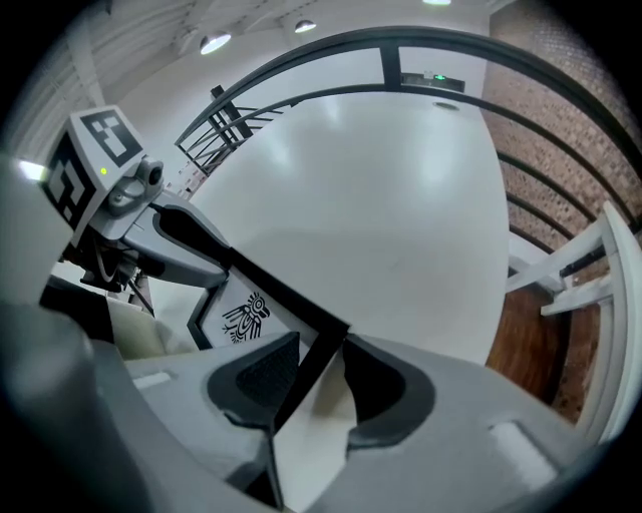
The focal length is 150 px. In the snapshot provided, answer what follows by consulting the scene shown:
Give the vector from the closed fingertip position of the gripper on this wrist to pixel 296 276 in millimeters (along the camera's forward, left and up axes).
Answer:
(28, 16, 37)

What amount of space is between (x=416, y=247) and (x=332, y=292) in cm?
7.8

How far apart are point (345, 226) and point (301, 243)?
1.81 inches

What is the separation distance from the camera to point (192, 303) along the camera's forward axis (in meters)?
0.16

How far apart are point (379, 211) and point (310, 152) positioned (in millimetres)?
170

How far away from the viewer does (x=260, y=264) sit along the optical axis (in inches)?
6.02

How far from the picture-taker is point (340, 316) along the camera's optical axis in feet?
0.36

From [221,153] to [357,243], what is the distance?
3.66 m

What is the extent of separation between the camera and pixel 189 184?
8.170 feet

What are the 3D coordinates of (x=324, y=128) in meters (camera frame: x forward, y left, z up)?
(0.250, -0.004, 0.260)

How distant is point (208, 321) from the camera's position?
140 mm

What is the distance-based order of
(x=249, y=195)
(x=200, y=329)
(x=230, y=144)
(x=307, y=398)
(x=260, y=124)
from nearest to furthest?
(x=307, y=398), (x=200, y=329), (x=249, y=195), (x=230, y=144), (x=260, y=124)

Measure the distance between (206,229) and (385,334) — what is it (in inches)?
8.32

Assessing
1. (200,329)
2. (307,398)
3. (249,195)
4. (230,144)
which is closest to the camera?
(307,398)

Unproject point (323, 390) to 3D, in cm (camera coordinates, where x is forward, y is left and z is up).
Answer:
(9.1, -0.1, -9.7)

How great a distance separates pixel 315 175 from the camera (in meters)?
0.19

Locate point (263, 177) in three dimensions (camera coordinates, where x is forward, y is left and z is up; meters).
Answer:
(0.228, 0.099, 0.135)

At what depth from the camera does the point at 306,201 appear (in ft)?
0.56

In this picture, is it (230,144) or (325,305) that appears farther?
(230,144)

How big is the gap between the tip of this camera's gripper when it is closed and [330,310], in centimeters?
2.0

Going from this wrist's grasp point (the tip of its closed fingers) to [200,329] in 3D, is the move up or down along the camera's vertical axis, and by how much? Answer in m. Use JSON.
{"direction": "down", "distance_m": 0.033}

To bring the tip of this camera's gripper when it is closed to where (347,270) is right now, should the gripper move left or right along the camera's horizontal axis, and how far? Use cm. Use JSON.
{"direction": "right", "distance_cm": 2.8}

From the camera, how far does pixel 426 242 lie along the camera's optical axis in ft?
0.36

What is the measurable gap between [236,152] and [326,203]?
0.40 m

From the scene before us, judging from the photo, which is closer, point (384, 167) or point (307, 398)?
point (307, 398)

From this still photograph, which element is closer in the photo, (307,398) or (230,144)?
(307,398)

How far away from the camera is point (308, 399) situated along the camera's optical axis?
10.2cm
